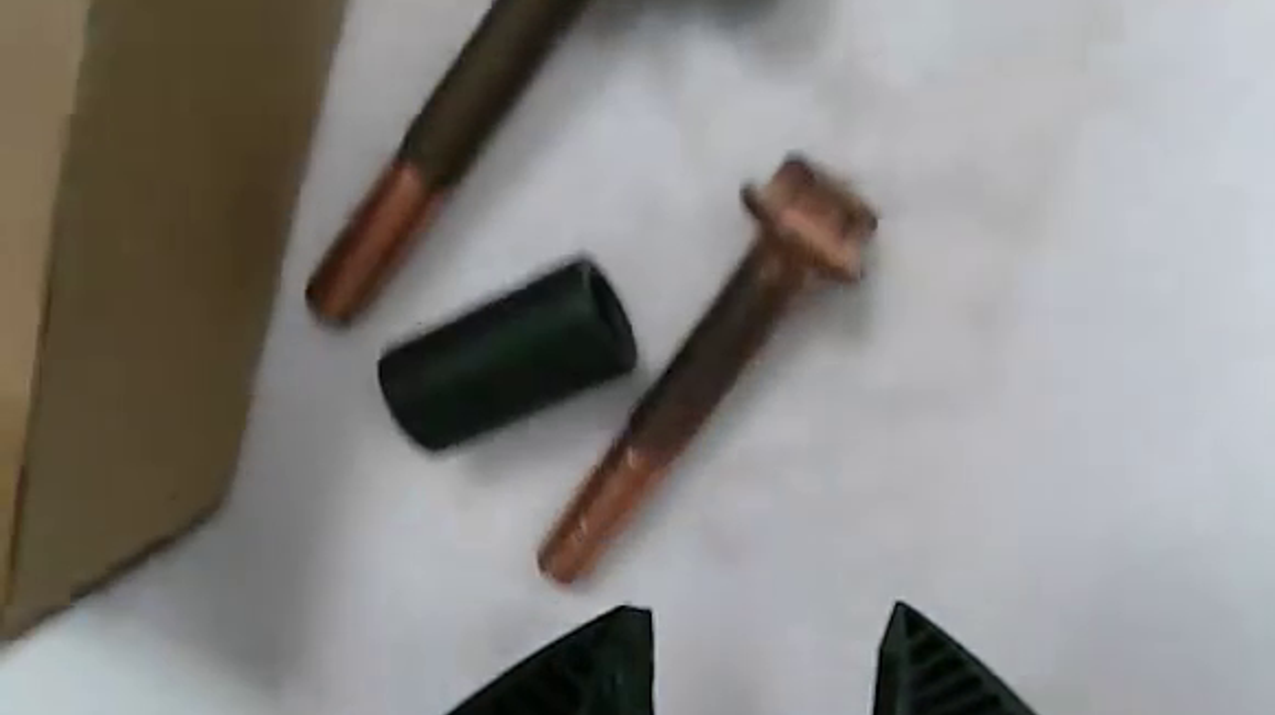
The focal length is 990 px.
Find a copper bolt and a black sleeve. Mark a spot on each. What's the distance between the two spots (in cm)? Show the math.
Copper bolt: pixel (703, 369), depth ≈ 14.5 cm
Black sleeve: pixel (508, 354), depth ≈ 14.3 cm
Gap across the image ≈ 2.8 cm
Depth gap = 14.5 - 14.3 = 0.2 cm
Total distance = sqrt(gap across the image^2 + depth gap^2) = sqrt(2.8^2 + 0.2^2) = 2.8 cm
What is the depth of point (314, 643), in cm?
18.0
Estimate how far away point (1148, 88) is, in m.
0.138
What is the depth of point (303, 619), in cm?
17.9
